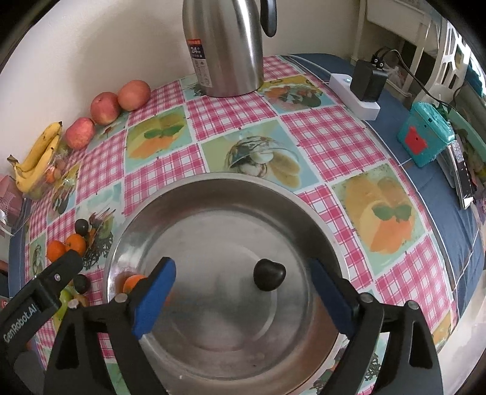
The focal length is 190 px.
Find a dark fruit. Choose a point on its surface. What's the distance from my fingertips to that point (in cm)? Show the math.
Where the fingertips would meet: pixel (243, 260), depth ≈ 12.9 cm
Dark fruit: pixel (269, 273), depth ≈ 14.9 cm
Ahead = object depth - fingertip depth = 14.9 - 12.9 = 2.0 cm
Right of the fingertips ≈ 2.2 cm
Down from the fingertips ≈ 1.8 cm
Distance = √(ahead² + right² + down²) = √(2.0² + 2.2² + 1.8²) = 3.5 cm
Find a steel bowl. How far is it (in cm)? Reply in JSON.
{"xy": [221, 336], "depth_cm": 14.7}
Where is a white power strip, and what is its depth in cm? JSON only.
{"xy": [365, 110], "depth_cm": 22.2}
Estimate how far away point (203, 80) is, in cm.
26.4
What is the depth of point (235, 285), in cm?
16.7
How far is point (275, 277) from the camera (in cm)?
14.7
